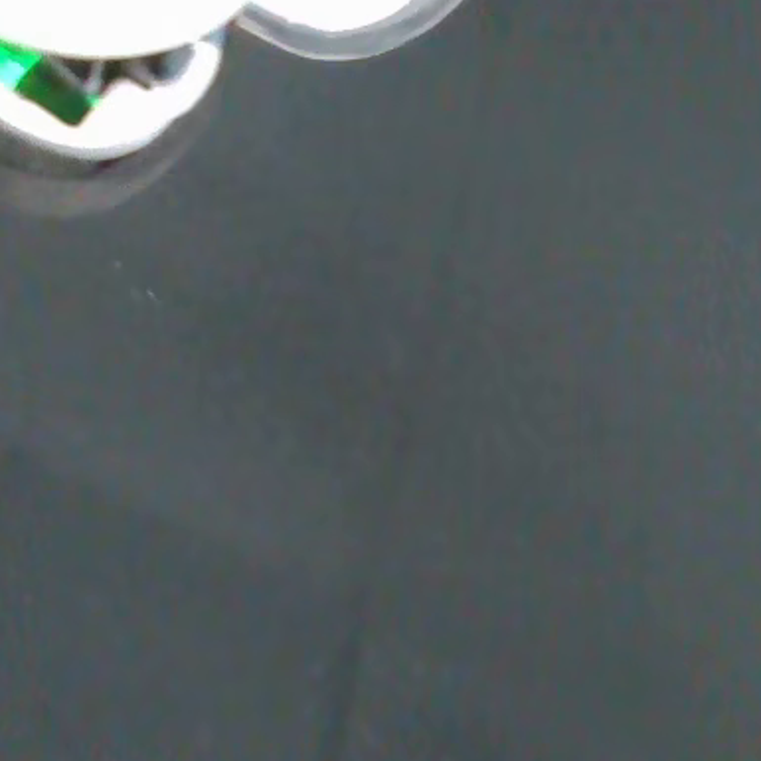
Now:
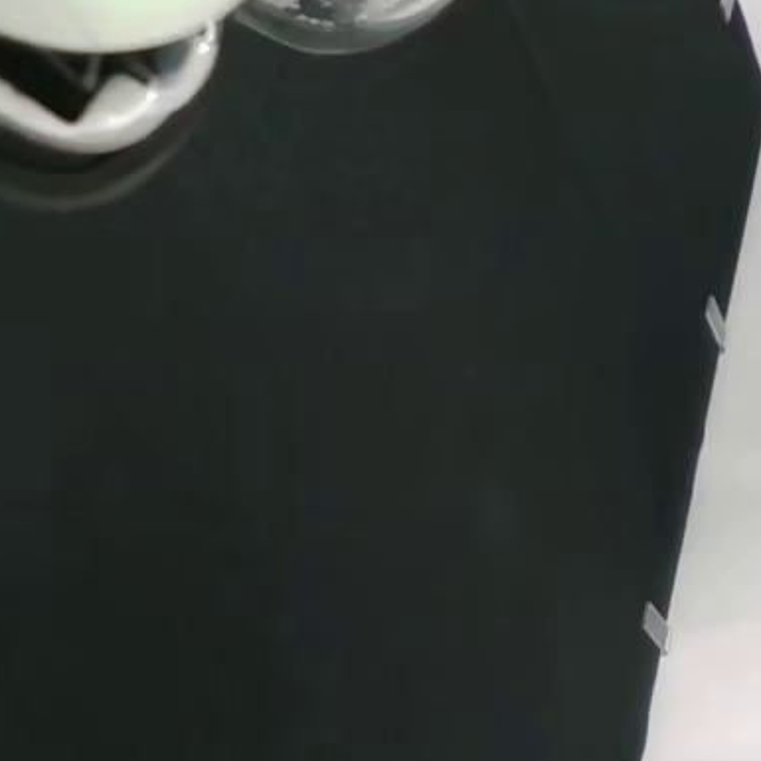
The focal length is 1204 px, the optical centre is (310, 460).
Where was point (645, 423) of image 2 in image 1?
out of view
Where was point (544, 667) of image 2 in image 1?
out of view
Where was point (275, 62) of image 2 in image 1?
[488, 35]
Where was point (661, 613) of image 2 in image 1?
out of view
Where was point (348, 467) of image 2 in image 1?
[675, 419]
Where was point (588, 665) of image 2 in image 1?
out of view
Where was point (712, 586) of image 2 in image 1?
out of view
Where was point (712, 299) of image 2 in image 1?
out of view
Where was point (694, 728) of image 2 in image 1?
out of view
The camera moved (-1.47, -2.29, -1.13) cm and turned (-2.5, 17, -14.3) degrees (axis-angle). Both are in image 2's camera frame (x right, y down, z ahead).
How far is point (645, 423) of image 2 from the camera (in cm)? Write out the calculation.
In image 1: out of view, so can't triangulate
Depth ≈ 79.2 cm
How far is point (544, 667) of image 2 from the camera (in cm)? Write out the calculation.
In image 1: out of view, so can't triangulate
Depth ≈ 66.5 cm
